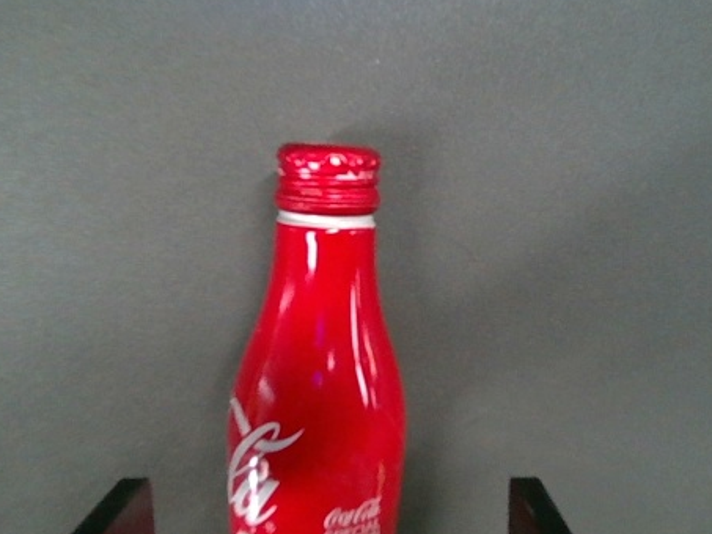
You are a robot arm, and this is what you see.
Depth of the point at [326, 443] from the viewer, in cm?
16 cm
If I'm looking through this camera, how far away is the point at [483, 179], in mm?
192 mm
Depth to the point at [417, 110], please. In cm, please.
19 cm
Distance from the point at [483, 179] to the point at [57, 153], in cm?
13 cm
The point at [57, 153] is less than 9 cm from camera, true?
No
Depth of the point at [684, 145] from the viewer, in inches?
8 in
